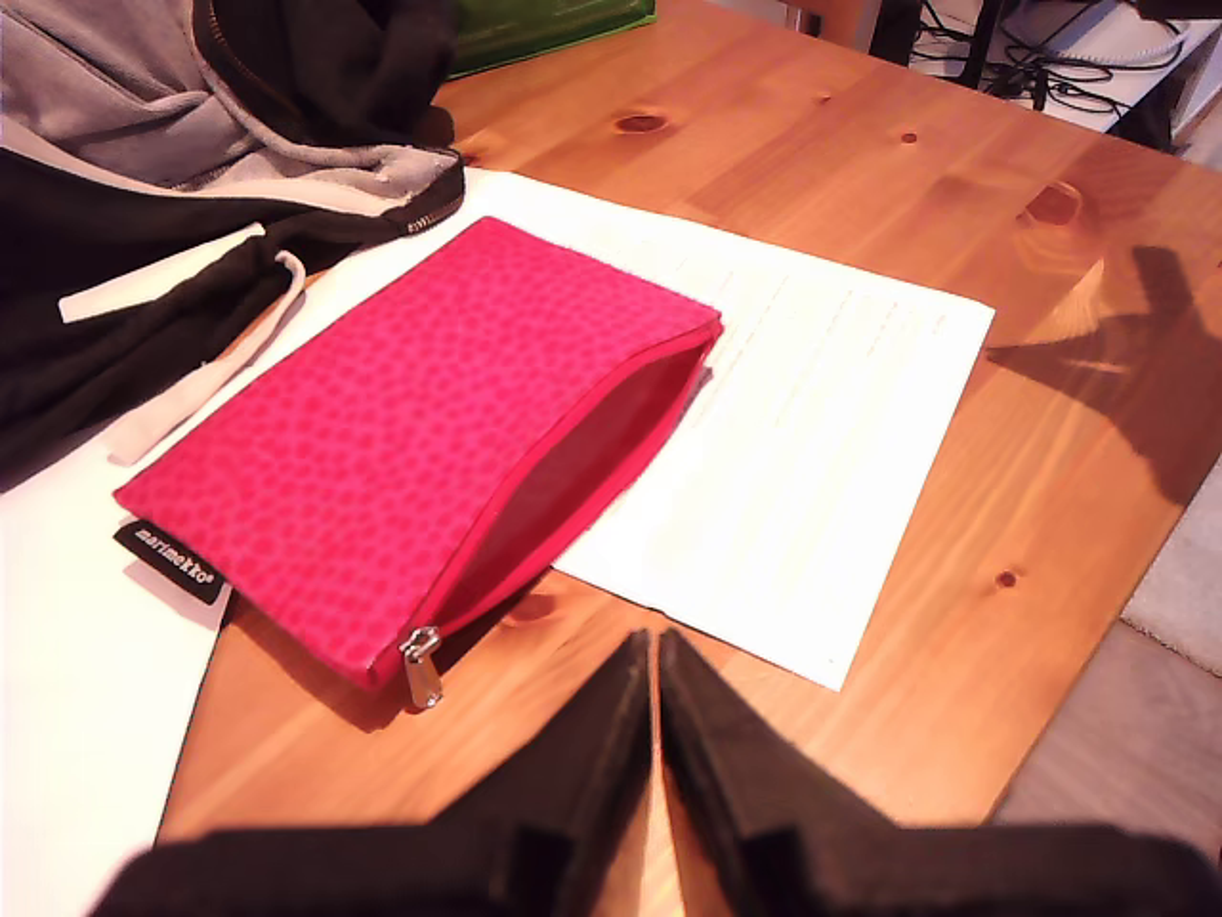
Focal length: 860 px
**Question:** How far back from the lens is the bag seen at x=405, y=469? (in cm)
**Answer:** 29.7 centimeters

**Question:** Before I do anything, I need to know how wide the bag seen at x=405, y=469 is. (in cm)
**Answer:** 12.8 centimeters

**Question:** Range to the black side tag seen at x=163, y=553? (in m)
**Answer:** 0.302 meters

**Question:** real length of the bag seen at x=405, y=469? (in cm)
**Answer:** 18.4 centimeters

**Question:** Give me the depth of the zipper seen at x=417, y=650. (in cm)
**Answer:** 26.2 centimeters

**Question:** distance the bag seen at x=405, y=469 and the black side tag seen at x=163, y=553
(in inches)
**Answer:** 3.5 inches

